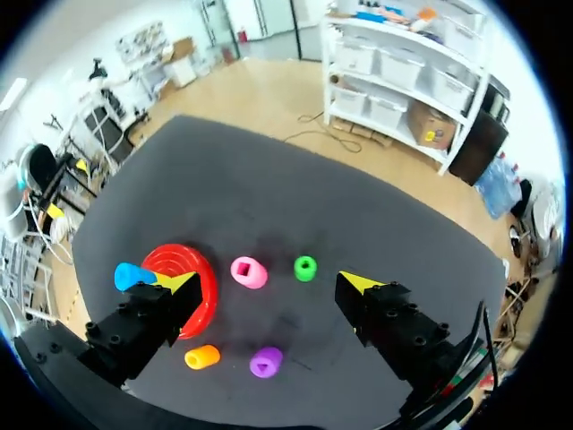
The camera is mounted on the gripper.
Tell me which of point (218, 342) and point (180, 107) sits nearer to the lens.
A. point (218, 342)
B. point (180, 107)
A

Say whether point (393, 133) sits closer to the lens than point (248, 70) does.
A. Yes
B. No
A

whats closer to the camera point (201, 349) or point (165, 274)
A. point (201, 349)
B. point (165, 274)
A

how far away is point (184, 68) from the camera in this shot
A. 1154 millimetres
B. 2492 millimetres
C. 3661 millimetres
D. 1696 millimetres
B

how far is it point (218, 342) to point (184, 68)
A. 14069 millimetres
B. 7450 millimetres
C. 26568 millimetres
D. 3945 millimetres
D

